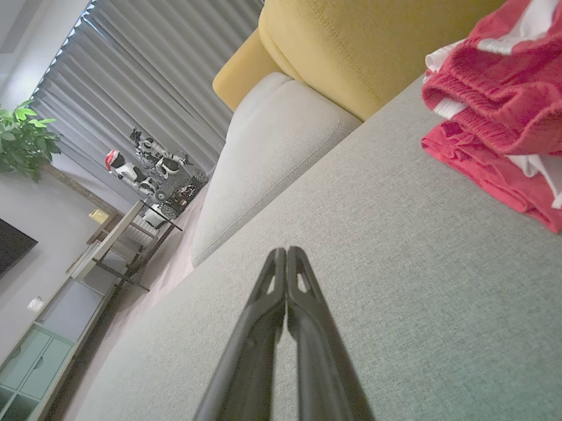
**Which one is more in the foreground, the leafy plant at pixel <17, 142> or pixel <428, 361>?**
Pixel <428, 361>

**Compute the norm of the vector from pixel <449, 280> to the leafy plant at pixel <17, 142>. (Unit: centimeters)**
~388.3 centimeters

**Is pixel <5, 240> less than 400 centimeters away from where the picture was taken?**
Yes

**How far back from the lens is pixel <223, 252>, in centimeters?**
~47.6 centimeters

**I'm trying to figure out if pixel <502, 300> or pixel <289, 53> is closer to the camera. Which?**
Pixel <502, 300>

**What is the direct line distance between pixel <289, 53> and pixel <428, 361>, in centimeters?**
~119.1 centimeters

**For this image, determine the depth of pixel <449, 280>. (Unit: centimeters)**
~17.5 centimeters

